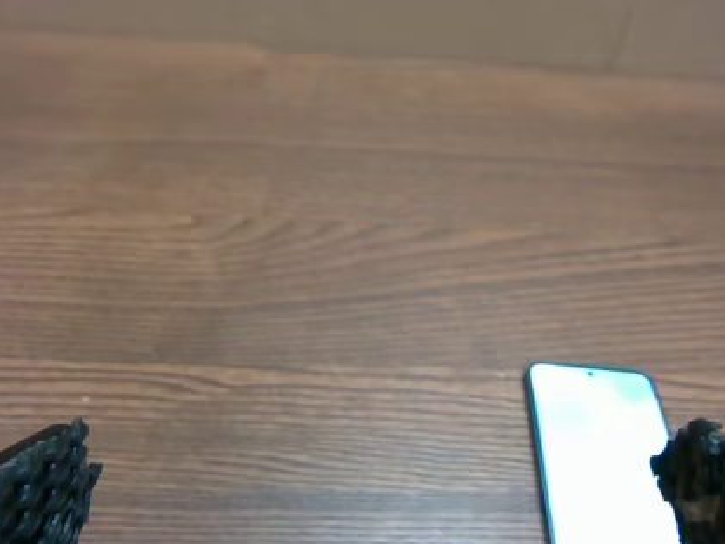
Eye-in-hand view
Q: What's the lateral misalignment of the phone relative to the jaws (inches)?
A: 5.3 in right
Q: Along the direction of approach, how far does the phone lie ahead of the tips (inches)?
A: 6.8 in
